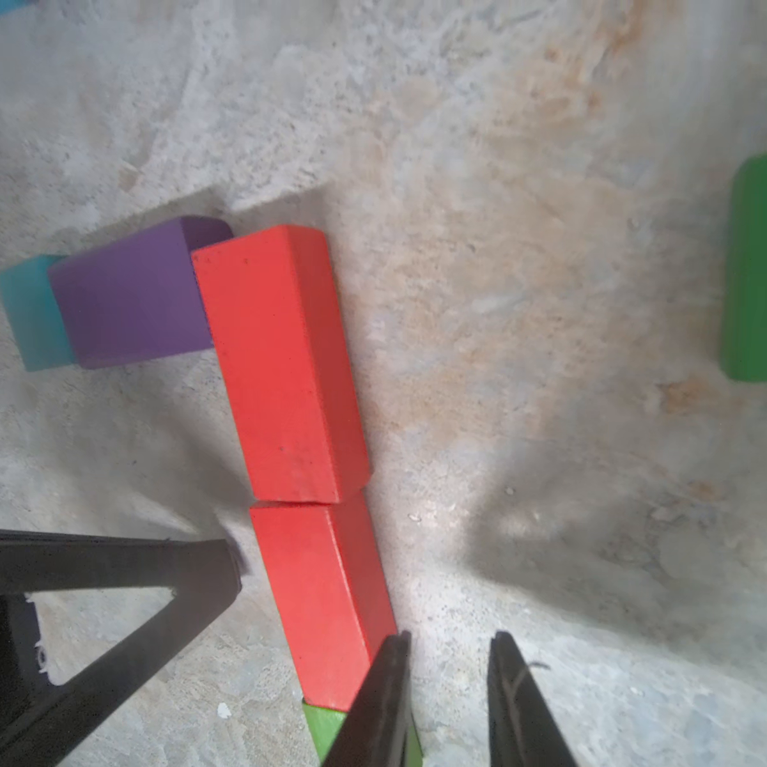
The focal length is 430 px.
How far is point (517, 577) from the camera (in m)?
0.11
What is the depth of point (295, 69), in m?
0.10
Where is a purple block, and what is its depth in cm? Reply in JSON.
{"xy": [126, 289], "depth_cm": 11.5}
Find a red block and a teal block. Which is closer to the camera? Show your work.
Red block: at (266, 273), depth: about 9.7 cm
Teal block: at (23, 286), depth: about 13.3 cm
Comparison: 9.7 < 13.3
Closer: red block
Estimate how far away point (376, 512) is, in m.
0.12
